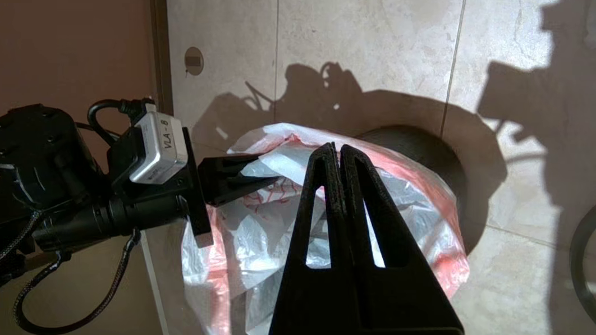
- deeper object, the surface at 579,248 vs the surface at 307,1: surface at 307,1
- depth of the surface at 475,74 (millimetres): 471
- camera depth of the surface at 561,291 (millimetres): 463
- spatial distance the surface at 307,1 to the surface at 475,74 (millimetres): 295
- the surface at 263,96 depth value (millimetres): 693
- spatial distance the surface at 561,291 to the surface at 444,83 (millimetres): 322
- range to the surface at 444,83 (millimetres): 498
